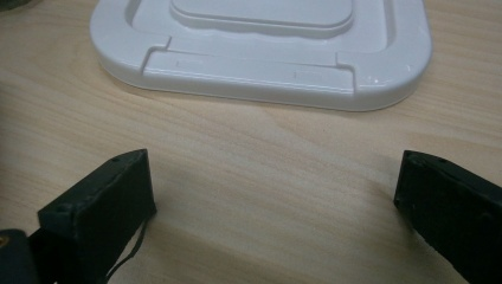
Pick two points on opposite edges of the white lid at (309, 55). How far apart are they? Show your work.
Real span ≈ 15.0 cm
Edges: (100, 55), (430, 55)
Span in pixels = 430 - 100 = 330 px
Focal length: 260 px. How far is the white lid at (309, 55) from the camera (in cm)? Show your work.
Depth = focal length × real span / span in pixels = 260 × 15.0 / 330 = 11.8 cm
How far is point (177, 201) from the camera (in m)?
0.098
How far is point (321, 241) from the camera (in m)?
0.091
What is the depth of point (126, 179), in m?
0.067
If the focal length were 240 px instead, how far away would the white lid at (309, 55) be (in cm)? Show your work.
Depth = focal length × real span / span in pixels = 240 × 15.0 / 330 = 10.9 cm
